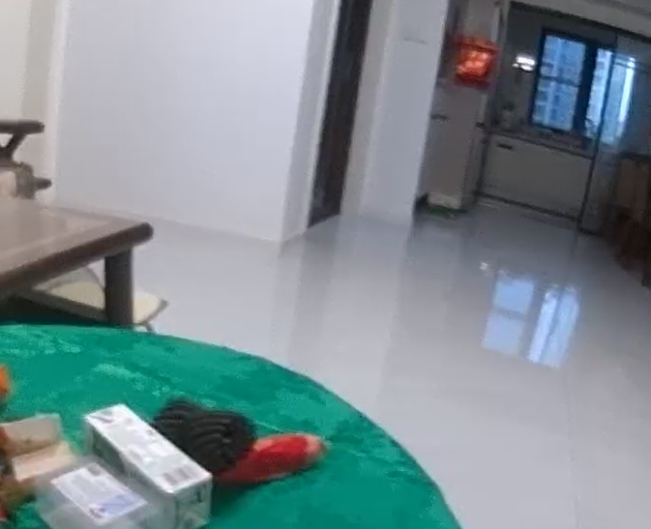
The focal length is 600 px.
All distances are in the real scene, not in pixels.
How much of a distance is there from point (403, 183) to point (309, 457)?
3562 mm

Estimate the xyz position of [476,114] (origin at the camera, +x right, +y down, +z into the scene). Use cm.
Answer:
(117.7, -120.8, 453.6)

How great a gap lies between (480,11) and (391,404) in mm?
4037

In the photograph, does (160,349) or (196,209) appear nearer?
(160,349)

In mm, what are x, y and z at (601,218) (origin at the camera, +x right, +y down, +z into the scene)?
(2524, -505, 5113)

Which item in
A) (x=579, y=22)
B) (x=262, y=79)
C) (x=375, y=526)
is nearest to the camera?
(x=375, y=526)

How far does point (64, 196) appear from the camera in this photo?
10.226ft

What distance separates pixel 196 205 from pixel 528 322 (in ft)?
5.41

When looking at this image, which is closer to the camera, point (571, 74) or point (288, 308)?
point (288, 308)

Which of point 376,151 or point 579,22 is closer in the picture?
point 376,151

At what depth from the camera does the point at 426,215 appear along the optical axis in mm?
4460

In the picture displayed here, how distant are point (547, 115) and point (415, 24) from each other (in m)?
2.08

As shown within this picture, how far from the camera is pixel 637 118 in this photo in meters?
4.89

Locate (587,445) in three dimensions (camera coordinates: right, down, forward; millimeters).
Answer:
(744, 482, 1513)

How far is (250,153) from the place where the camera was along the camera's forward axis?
2.78 meters

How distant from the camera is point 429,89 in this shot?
3.77m

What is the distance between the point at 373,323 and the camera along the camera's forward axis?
213.4 cm

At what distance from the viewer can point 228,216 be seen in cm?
287.1

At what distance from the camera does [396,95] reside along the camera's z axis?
381.2 cm

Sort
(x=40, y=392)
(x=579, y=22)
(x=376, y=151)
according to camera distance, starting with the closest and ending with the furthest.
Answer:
(x=40, y=392)
(x=376, y=151)
(x=579, y=22)

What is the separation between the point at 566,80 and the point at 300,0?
3.43 metres

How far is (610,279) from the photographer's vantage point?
3.59 metres

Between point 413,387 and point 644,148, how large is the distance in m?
4.45
